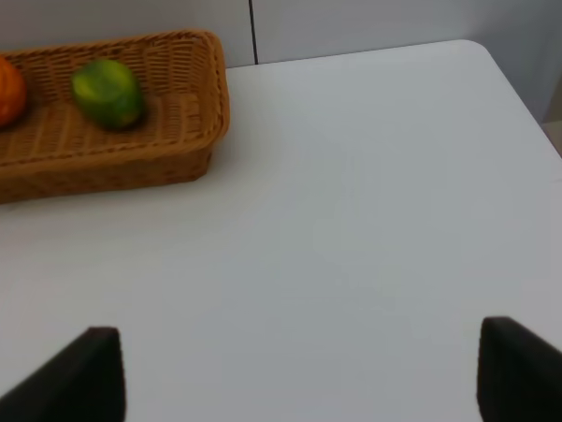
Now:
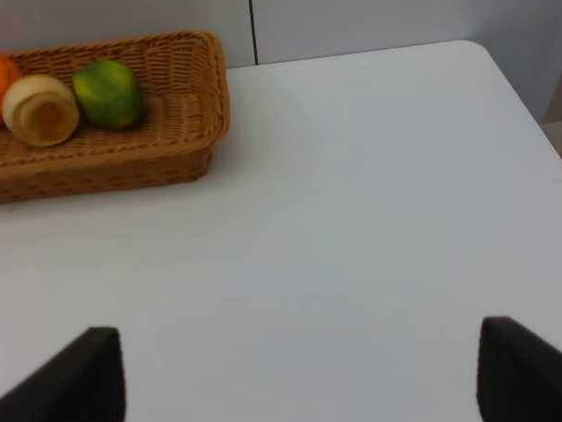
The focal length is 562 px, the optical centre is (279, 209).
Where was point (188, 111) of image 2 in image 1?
[188, 111]
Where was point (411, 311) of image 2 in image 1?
[411, 311]
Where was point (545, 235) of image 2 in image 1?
[545, 235]
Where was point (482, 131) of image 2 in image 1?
[482, 131]
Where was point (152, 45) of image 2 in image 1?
[152, 44]
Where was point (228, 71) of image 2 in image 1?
[228, 71]
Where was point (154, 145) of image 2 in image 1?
[154, 145]
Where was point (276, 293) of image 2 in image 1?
[275, 293]
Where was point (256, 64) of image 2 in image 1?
[256, 63]
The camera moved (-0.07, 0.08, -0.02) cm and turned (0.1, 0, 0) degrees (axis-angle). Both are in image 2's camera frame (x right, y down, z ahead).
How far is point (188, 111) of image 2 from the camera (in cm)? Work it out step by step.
In image 1: (188, 111)
Lens distortion: small
Corrected for the turn = (188, 111) rotated by (-0.1, 0, 0) degrees = (188, 112)
Disparity in y = 112 - 111 = 1 px, too small to triangulate
Depth by eye ~ 60.7 cm
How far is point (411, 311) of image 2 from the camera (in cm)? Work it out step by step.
In image 1: (411, 311)
Lens distortion: small
Corrected for the turn = (411, 311) rotated by (-0.1, 0, 0) degrees = (411, 312)
Disparity in y = 312 - 311 = 1 px, too small to triangulate
Depth by eye ~ 42.3 cm
